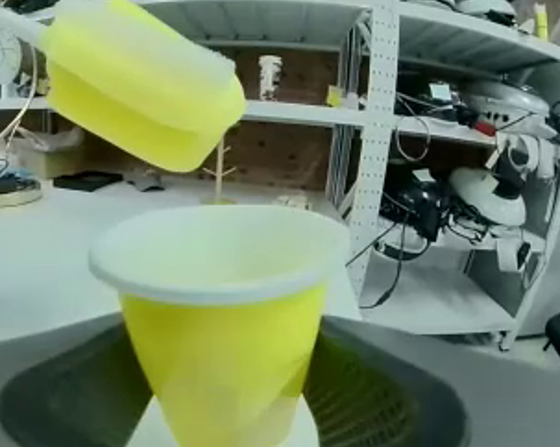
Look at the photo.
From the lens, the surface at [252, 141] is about 1.61 m away.
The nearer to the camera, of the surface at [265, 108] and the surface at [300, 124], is the surface at [265, 108].
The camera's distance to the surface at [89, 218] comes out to 0.43 m.
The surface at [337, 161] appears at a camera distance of 1.55 m.
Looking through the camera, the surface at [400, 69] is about 1.43 m away.
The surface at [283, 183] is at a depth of 1.69 m.
